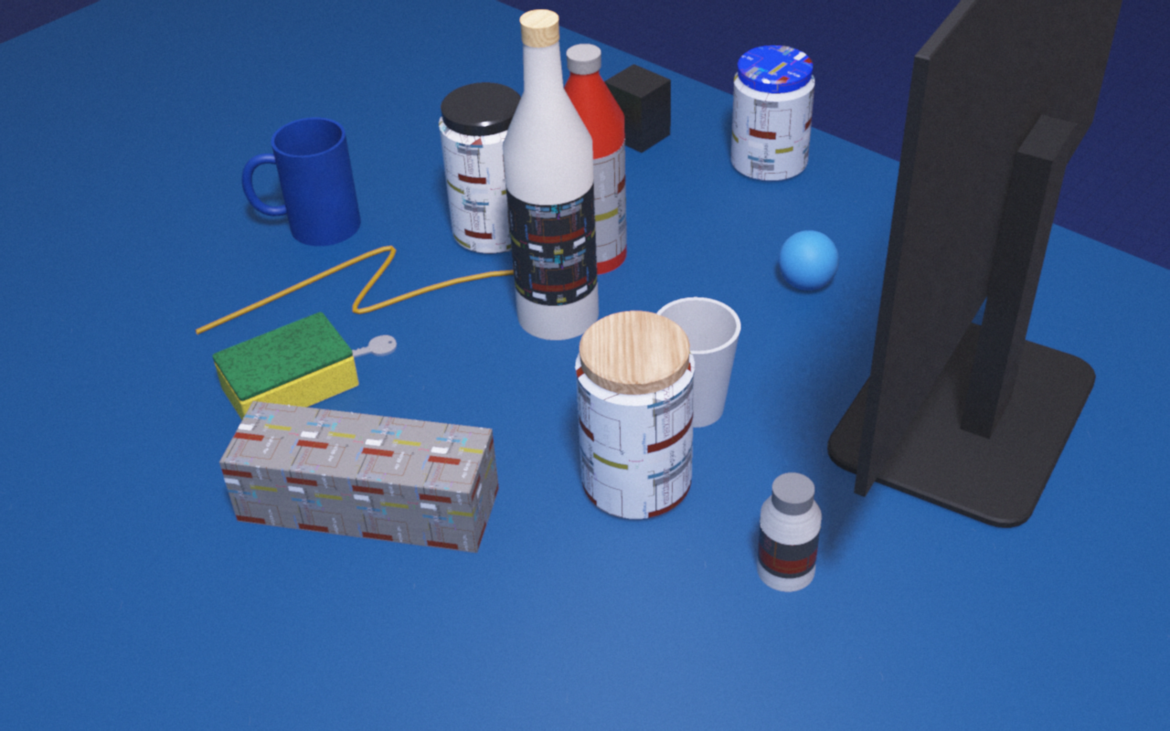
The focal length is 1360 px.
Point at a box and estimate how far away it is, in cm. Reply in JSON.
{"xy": [362, 475], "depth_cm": 103.0}
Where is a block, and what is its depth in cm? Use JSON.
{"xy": [643, 105], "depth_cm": 143.3}
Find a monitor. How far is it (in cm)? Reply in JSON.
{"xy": [973, 251], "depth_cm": 93.9}
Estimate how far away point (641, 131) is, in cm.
145.1
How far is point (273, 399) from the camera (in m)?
1.16
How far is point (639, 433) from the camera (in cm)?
101.0
